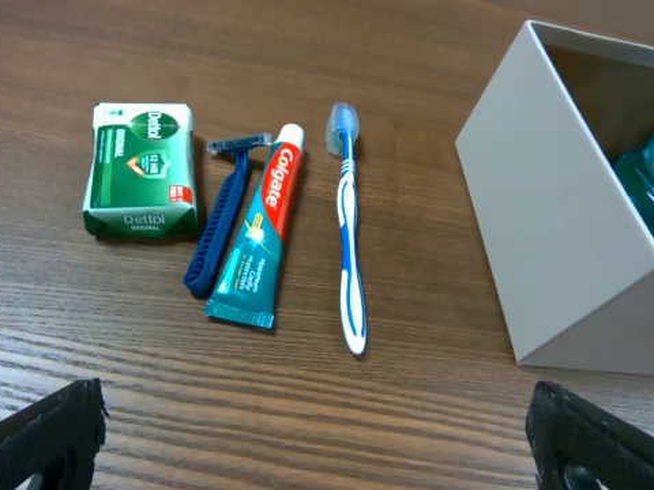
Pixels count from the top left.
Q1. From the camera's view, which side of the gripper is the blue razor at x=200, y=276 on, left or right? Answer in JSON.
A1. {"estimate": "left"}

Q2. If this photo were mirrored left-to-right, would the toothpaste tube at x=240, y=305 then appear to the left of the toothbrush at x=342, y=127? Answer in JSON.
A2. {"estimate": "no"}

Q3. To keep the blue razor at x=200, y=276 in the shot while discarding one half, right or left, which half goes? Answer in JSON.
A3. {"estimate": "right"}

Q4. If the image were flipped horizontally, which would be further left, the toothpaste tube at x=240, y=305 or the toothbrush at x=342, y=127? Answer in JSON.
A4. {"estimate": "the toothbrush"}

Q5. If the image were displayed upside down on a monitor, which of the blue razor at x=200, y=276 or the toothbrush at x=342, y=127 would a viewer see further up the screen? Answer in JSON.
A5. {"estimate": "the blue razor"}

